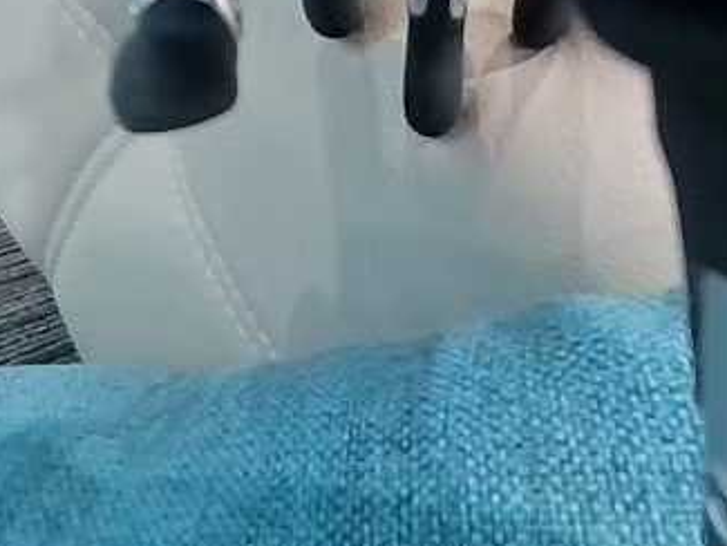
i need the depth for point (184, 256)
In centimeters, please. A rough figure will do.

Depth: 24 cm.

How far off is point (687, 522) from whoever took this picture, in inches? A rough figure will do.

It's about 4 in away.

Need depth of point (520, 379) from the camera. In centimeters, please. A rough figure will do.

About 13 cm from the camera.

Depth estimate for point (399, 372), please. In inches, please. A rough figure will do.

Point (399, 372) sits about 5 in away.

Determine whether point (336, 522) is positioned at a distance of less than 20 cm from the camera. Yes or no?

yes

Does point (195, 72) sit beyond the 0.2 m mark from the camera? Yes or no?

no

